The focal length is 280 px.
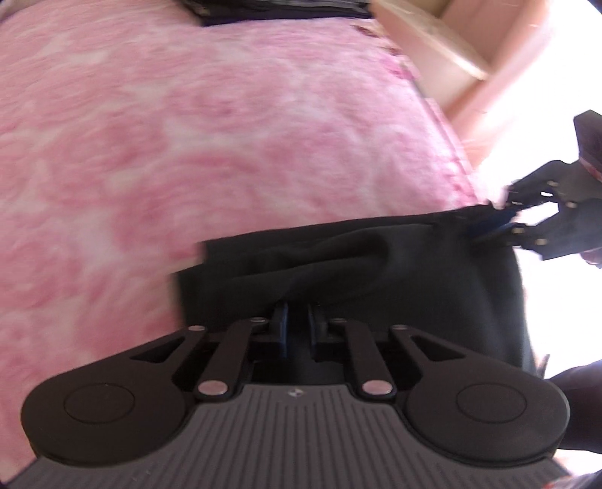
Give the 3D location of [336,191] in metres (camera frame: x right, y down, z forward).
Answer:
(0.027, -0.041, 0.202)

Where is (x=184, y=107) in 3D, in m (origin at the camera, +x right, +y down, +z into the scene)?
(-0.099, -0.121, 0.206)

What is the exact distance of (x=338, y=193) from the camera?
0.20 meters

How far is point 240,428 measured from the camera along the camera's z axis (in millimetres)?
48

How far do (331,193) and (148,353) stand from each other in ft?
0.53

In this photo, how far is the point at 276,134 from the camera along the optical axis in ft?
0.70

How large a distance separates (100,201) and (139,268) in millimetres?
62

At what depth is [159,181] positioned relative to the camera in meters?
0.17

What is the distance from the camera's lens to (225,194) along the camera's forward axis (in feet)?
0.60

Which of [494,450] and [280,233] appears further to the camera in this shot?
[280,233]

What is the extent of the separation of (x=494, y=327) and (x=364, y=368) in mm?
188

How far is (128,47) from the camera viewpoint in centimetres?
23.1

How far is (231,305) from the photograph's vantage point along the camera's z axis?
5.51 inches

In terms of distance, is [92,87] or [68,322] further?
[92,87]

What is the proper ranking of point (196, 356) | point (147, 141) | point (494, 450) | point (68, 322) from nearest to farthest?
point (494, 450) → point (196, 356) → point (68, 322) → point (147, 141)

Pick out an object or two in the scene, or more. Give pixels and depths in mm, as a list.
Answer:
- fluffy pink-and-white mottled blanket (187, 150): 189 mm

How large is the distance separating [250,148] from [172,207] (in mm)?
74

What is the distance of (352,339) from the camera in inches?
3.25
